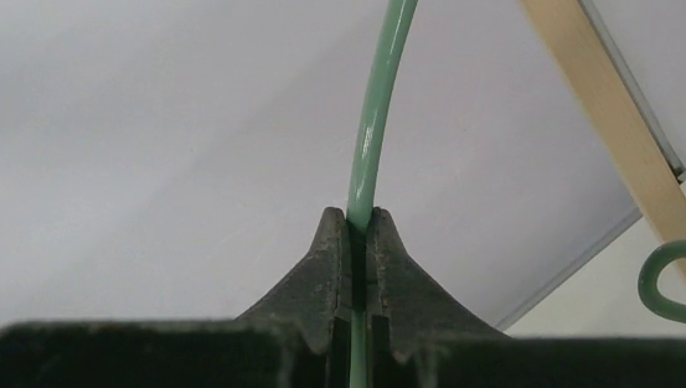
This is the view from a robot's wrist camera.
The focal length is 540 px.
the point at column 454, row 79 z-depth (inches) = 27.4
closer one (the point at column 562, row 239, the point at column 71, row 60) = point at column 71, row 60
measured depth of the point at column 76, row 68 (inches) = 24.3
